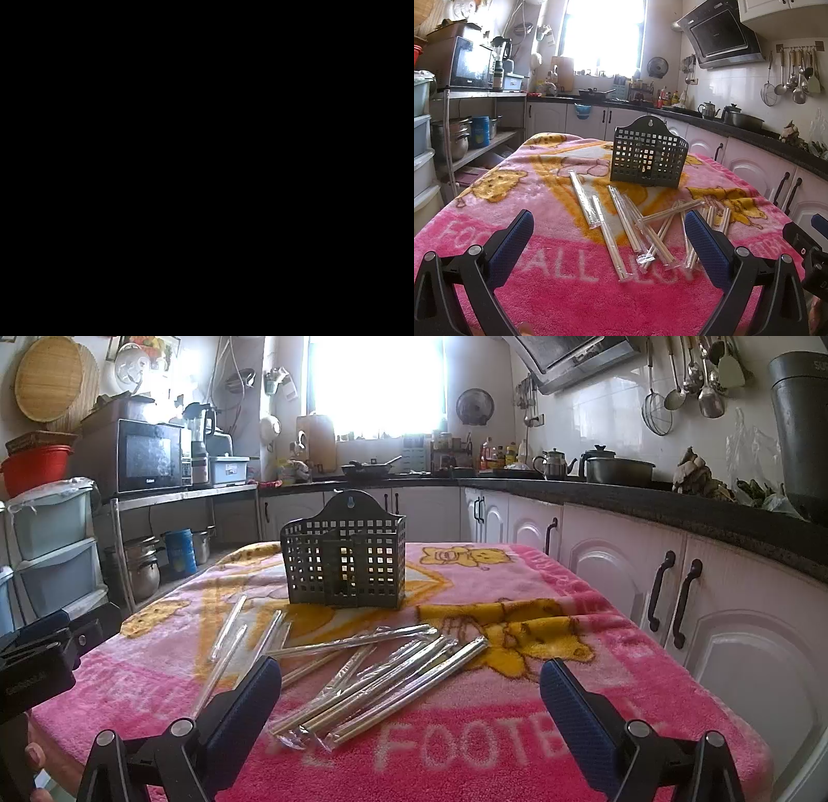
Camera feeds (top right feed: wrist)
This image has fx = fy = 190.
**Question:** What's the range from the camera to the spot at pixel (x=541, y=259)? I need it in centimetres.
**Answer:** about 19.1 centimetres

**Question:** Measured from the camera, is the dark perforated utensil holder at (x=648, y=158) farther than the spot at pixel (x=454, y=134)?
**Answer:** nope

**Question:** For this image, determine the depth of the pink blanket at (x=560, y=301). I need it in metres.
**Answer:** about 0.145 metres

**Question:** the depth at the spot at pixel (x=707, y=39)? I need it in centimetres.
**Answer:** about 128.4 centimetres

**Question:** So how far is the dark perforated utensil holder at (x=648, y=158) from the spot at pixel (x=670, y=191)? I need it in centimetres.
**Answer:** about 9.5 centimetres

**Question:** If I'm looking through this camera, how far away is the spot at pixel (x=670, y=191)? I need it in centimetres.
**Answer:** about 43.0 centimetres

